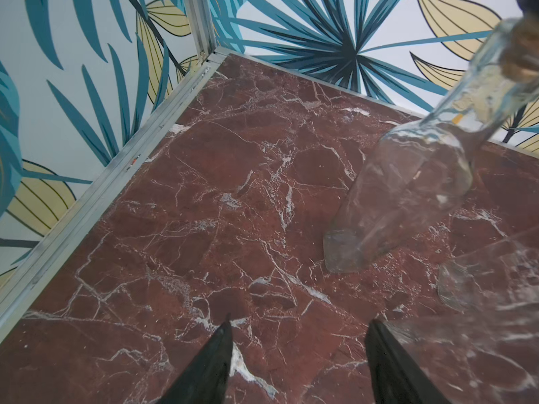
In the wrist view, the vertical jog that puts the tool tip in line with the bottle at 412,184 is 37 mm up.
The side of the gripper that the bottle at 412,184 is on is the right.
